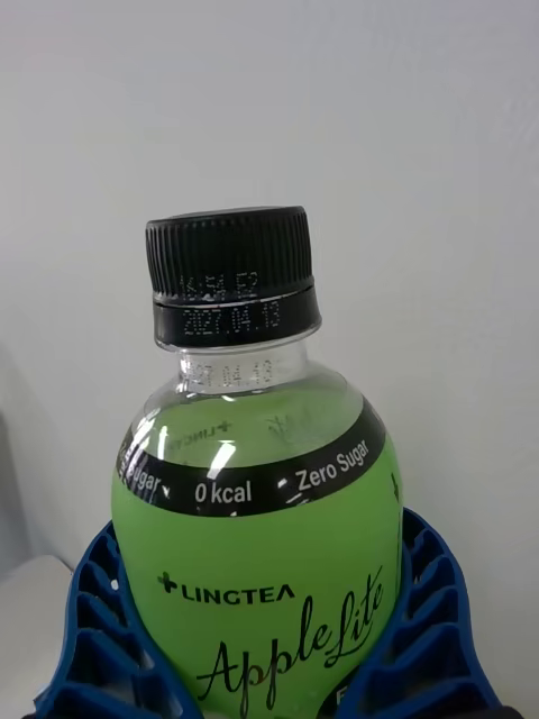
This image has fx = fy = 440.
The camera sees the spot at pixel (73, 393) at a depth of eighteen inches.
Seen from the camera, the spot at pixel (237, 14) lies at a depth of eight inches.
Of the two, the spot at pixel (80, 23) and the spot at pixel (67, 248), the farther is the spot at pixel (67, 248).
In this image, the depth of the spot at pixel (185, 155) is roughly ten inches.
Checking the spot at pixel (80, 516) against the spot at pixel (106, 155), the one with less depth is the spot at pixel (106, 155).
